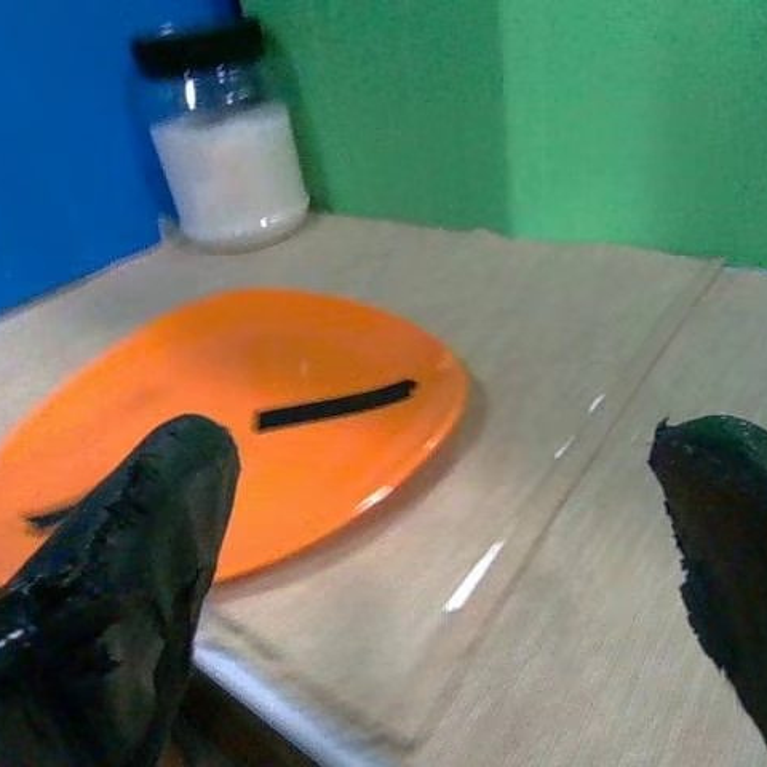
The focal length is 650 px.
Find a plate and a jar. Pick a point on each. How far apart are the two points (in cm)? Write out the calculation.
Plate: pixel (334, 395), depth ~ 34.1 cm
Jar: pixel (221, 135), depth ~ 49.4 cm
Difference across the image ~ 22.0 cm
Depth difference = 49.4 - 34.1 = 15.3 cm
Straight-line distance = sqrt(difference across the image**2 + depth difference**2) = sqrt(22.0**2 + 15.3**2) = 26.8 cm
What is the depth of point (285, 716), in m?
0.216
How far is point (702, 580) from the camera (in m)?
0.087
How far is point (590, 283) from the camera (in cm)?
40.9
